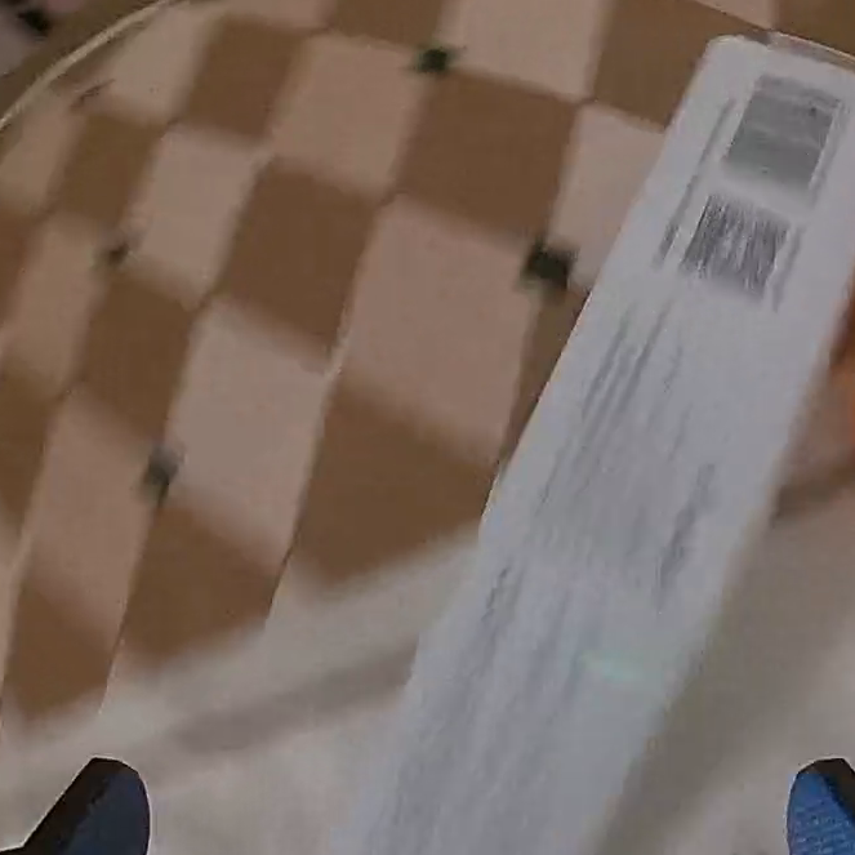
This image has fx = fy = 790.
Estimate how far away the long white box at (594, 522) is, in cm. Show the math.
Physical size ≈ 5.0 cm
Opposite edges: (499, 476), (731, 588)
Apparent size = √((731 - 499)² + (588 - 476)²) = 258 px
Distance = focal length · physical size / apparent size = 790 · 5.0 / 258 = 15.3 cm
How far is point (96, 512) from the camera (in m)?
0.191
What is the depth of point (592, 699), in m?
0.146
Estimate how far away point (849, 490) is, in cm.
13.8
